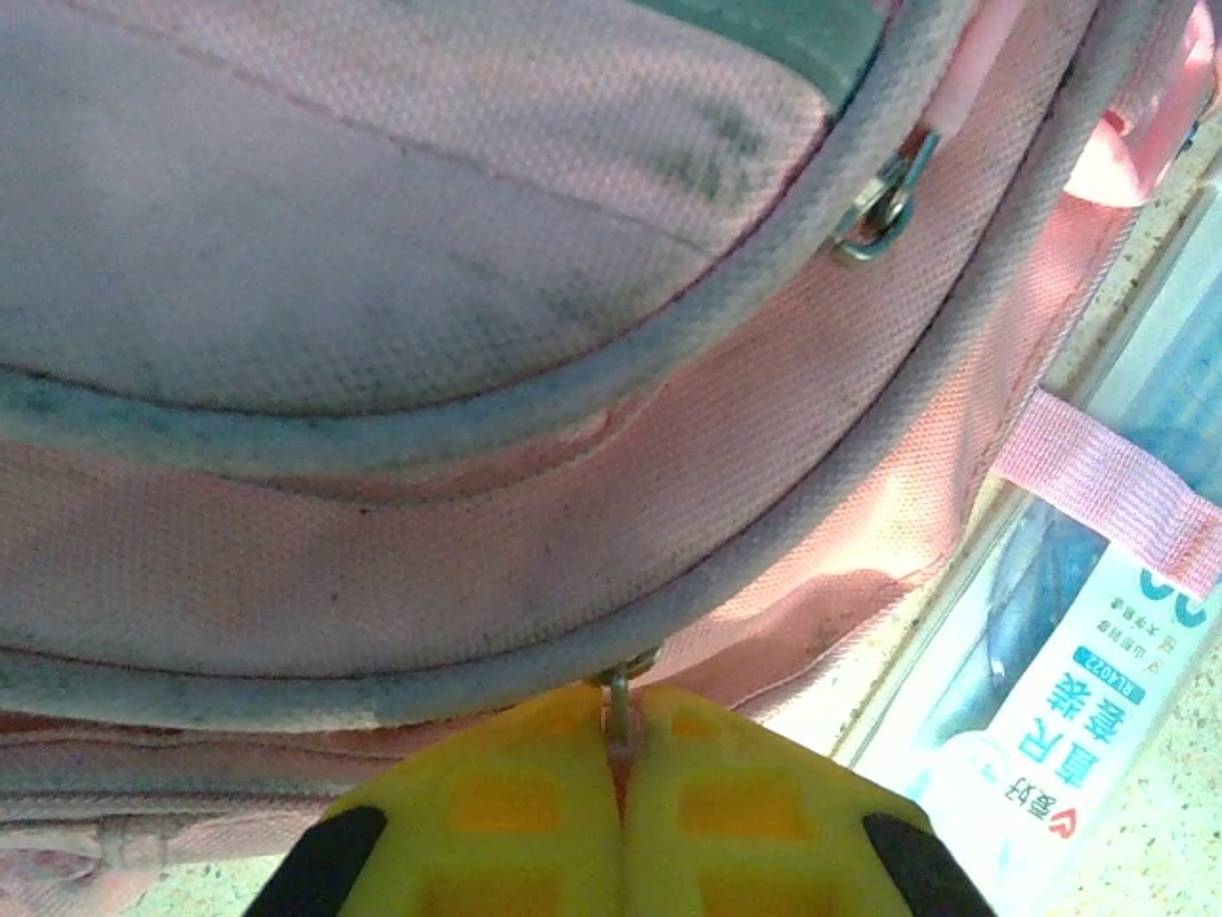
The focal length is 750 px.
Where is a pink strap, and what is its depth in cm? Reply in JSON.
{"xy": [1110, 486], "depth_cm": 21.0}
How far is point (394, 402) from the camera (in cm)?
6.4
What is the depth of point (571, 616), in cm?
7.8
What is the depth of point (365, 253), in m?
0.062
